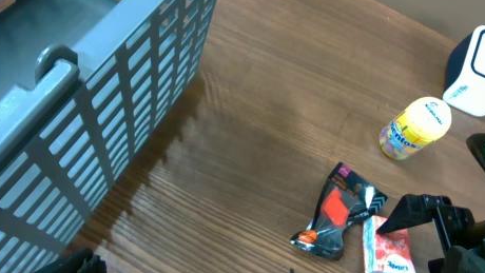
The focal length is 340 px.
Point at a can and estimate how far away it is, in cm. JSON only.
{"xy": [420, 124], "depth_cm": 43.8}
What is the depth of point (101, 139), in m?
0.252
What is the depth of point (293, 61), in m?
0.550
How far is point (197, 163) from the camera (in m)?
0.435
